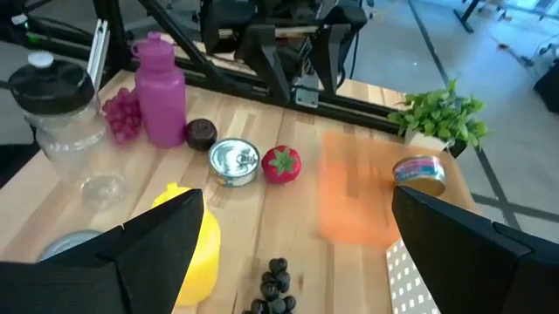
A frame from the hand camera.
By how much should the gripper move forward to bring its tips level with the can, in cm? Tell me briefly.
Answer:
Measured along the approach axis, the fingertips are short of the can by 34.0 centimeters.
By how much should the gripper move forward to bring its tips level with the strawberry, in cm? Tell me briefly.
Answer:
Measured along the approach axis, the fingertips are short of the strawberry by 32.8 centimeters.
Need to know: does aligning with the can require a leftward move of the jaws? Reply YES or NO.
Answer:
YES
What lateral offset separates the strawberry from the gripper's fingertips, in cm? Tell me briefly.
Answer:
Compared with the fingertips, the strawberry sits off to the side by 0.5 centimeters left.
